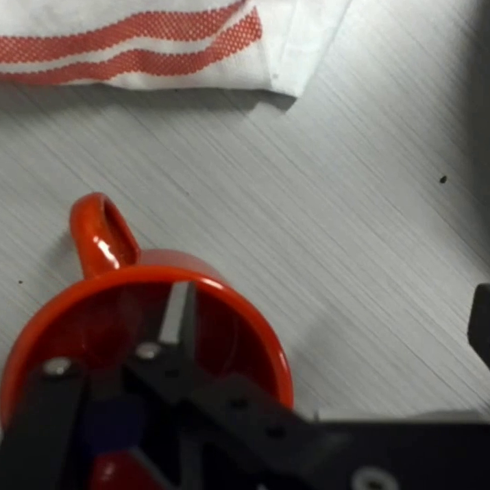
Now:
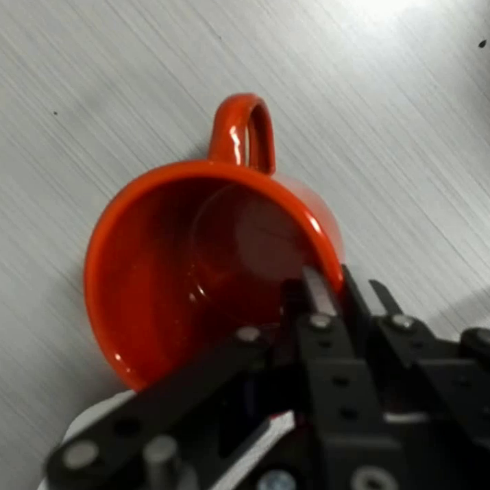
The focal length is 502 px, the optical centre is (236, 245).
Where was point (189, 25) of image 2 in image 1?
[154, 183]
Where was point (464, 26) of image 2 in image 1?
[425, 164]
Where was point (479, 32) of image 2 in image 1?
[439, 169]
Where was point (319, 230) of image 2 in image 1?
moved
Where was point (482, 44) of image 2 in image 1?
[442, 179]
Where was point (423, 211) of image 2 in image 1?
[404, 342]
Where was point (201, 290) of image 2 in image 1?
hidden
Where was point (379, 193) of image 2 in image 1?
[359, 329]
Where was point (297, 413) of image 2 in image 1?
on the gripper
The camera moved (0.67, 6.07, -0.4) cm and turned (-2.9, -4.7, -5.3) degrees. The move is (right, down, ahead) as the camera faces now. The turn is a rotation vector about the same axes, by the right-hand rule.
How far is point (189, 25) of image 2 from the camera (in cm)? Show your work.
Match in image 1: (154, 183)
Lens distortion: small
With the camera's turn undone = (154, 183) rotated by (2.9, 4.7, 5.3) degrees = (203, 152)
Parallax in y = 152 - 25 = 127 px
Pixels from centre = 152 - 245 = -93 px
Depth = (focal length · move down - pixels from centre · move ahead) / parallax = (502 · 6.07 - (-93) · (-0.4)) / 127 = (3047.14 - 37.2) / 127 = 3009.94 / 127 = 23.7 cm
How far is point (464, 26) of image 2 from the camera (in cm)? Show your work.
Match in image 1: (425, 164)
Lens distortion: small
With the camera's turn undone = (425, 164) rotated by (2.9, 4.7, 5.3) degrees = (484, 155)
Parallax in y = 155 - 26 = 129 px
Pixels from centre = 155 - 245 = -90 px
Depth = (focal length · move down - pixels from centre · move ahead) / parallax = (502 · 6.07 - (-90) · (-0.4)) / 129 = (3047.14 - 36) / 129 = 3011.14 / 129 = 23.3 cm
